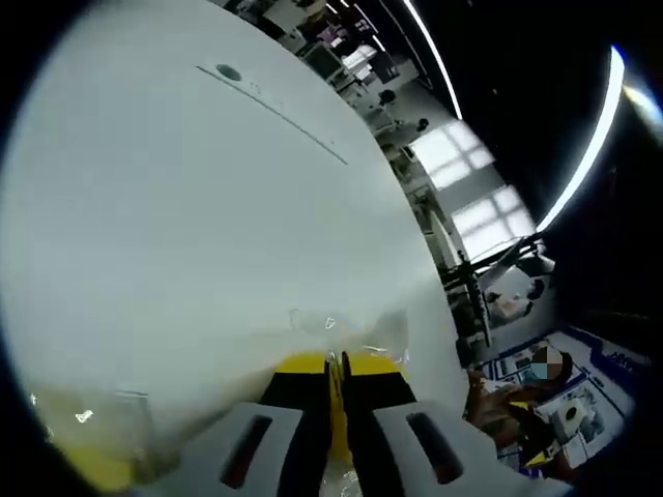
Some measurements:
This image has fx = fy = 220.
**Along the viewing direction, how far away is pixel (484,252), in cm?**
Approx. 360.7 centimeters.

**Depth check: is pixel (197,275) in front of pixel (402,243) from the camera's point of view?**
Yes.

**Pixel (403,227) closer than 30 centimeters to the lens?**
No.

**Pick the nearer of pixel (506,353) and pixel (333,115).**
Pixel (333,115).

**What is the distance between the camera and pixel (375,293), in cm?**
Approx. 23.9 centimeters.

**How much distance lies between pixel (333,115) and pixel (403,227), point to point, in cm?**
Approx. 32.6 centimeters.

